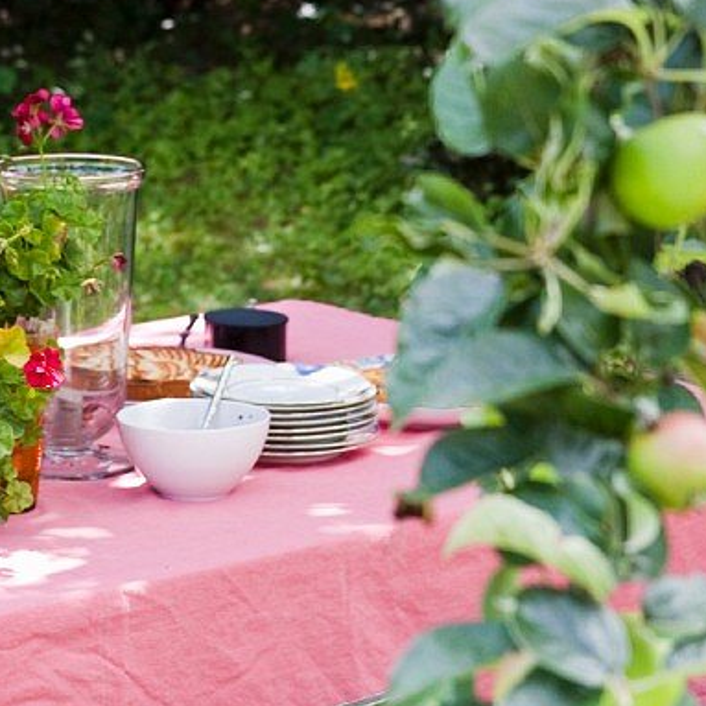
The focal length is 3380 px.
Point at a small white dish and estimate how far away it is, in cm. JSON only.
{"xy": [192, 447], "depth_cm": 301.2}
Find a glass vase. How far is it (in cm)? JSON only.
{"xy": [87, 310], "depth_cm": 320.2}
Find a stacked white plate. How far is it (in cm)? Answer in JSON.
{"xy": [305, 408], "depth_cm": 316.8}
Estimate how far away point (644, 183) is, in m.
1.82
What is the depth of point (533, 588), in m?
1.80
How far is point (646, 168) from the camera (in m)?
1.82
